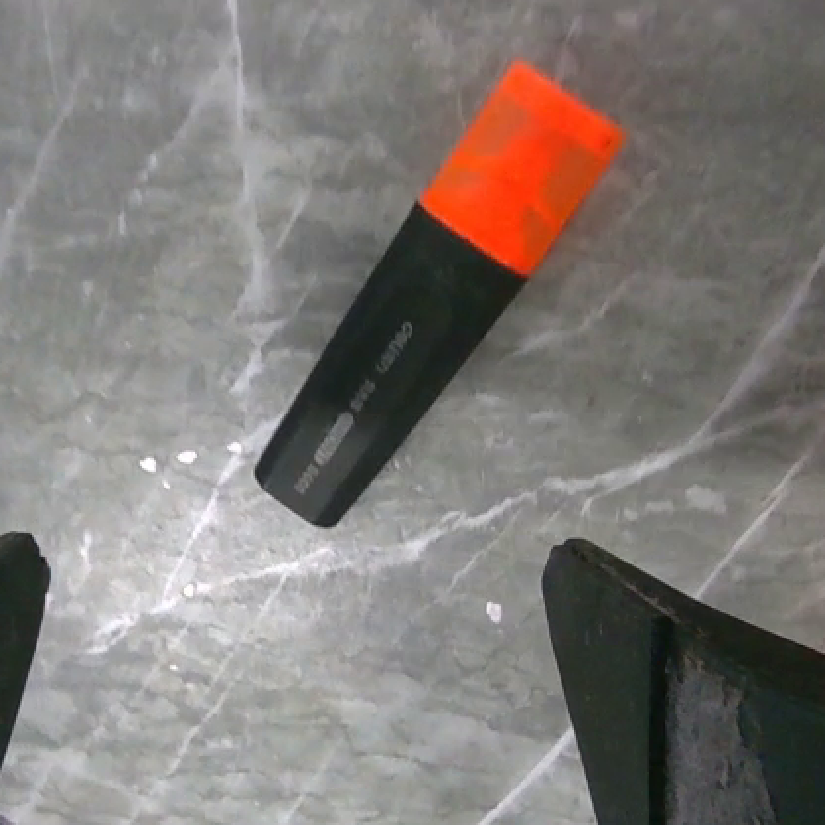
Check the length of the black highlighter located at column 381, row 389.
104 millimetres
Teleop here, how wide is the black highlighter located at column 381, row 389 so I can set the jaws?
26 millimetres
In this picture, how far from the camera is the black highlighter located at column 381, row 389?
183 millimetres
